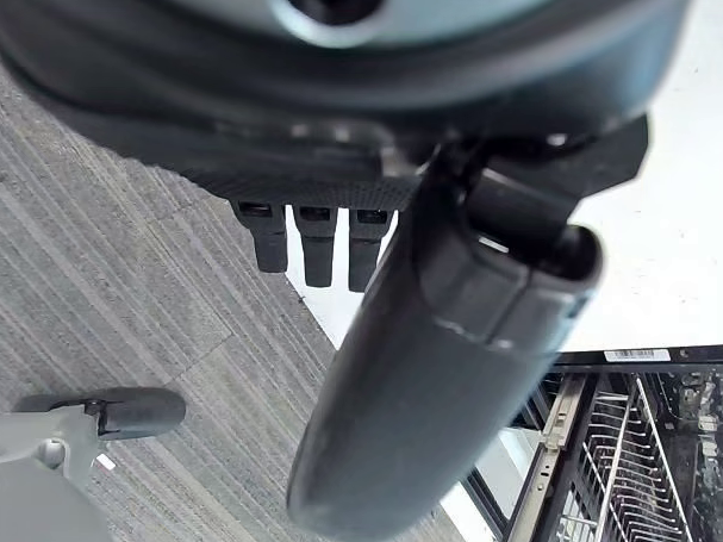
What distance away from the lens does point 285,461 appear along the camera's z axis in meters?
0.674

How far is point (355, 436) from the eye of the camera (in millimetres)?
59

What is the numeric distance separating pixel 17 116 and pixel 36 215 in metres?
0.158

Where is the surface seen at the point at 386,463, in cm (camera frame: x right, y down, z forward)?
(0.4, 3.2, 5.9)

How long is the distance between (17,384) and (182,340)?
21.2 cm

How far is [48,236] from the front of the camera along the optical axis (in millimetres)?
559

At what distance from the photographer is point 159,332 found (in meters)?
0.609

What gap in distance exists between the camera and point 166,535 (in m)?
0.549

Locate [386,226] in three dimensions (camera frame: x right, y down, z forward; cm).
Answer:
(1.0, -1.7, 14.2)

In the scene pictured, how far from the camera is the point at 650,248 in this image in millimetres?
337

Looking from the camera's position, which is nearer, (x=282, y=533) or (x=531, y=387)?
(x=531, y=387)

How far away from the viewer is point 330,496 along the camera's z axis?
6.5 centimetres

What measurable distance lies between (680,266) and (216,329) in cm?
66.1

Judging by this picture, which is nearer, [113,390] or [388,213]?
[388,213]

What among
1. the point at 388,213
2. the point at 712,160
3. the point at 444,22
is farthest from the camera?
the point at 712,160

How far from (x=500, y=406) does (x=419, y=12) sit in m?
0.052

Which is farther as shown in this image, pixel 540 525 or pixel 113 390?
pixel 113 390

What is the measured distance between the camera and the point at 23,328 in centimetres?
52.0

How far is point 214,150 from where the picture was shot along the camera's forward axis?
5.6 centimetres

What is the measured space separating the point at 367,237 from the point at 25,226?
633 mm

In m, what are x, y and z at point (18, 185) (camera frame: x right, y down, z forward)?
(-0.506, -0.126, 0.554)

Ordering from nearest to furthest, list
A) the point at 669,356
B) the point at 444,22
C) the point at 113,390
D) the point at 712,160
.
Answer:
the point at 444,22, the point at 712,160, the point at 669,356, the point at 113,390

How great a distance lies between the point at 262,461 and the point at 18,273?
1.572 feet
